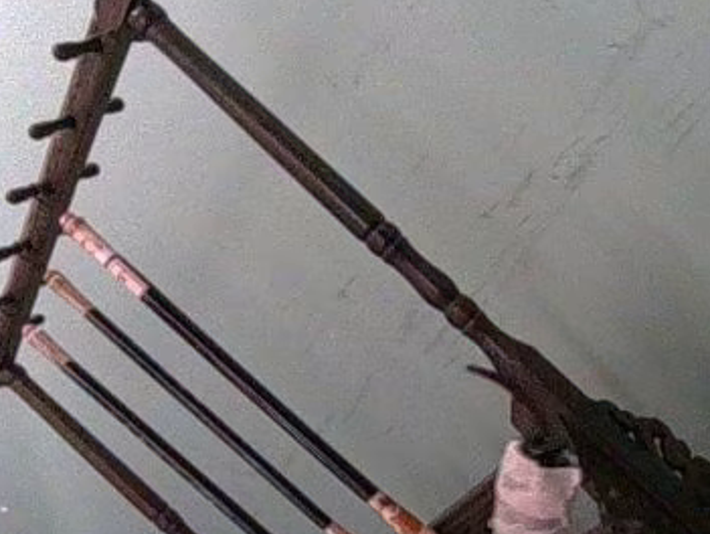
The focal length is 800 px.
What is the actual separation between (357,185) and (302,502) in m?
0.170

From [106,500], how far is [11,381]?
0.320 metres

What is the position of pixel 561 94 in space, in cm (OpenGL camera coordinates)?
(9.3, 7.8, -35.9)

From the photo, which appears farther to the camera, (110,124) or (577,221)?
(110,124)

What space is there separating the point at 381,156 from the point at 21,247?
0.180m

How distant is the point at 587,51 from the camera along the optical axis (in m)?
0.345

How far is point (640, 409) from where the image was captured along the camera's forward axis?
411 millimetres

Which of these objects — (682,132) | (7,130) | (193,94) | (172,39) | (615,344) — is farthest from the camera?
(7,130)

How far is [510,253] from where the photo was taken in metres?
0.410

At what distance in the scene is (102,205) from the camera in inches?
21.80

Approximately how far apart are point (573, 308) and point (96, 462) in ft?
0.911

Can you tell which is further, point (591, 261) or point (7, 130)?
point (7, 130)

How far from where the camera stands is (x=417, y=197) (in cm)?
42.4

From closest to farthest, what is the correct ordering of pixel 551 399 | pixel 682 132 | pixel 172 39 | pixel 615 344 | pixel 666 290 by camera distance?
pixel 551 399
pixel 172 39
pixel 682 132
pixel 666 290
pixel 615 344

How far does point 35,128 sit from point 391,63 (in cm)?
16.0

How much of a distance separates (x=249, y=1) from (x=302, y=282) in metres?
0.161

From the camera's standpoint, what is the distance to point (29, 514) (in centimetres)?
84.2

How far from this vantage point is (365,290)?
1.555ft

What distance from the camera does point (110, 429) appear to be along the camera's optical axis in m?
0.692

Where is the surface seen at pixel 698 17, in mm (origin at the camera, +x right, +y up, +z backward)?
(138, 101, -315)

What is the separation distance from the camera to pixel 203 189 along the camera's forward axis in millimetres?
501

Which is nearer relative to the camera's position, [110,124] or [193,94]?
[193,94]

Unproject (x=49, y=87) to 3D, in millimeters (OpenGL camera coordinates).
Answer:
(-184, 108, -527)
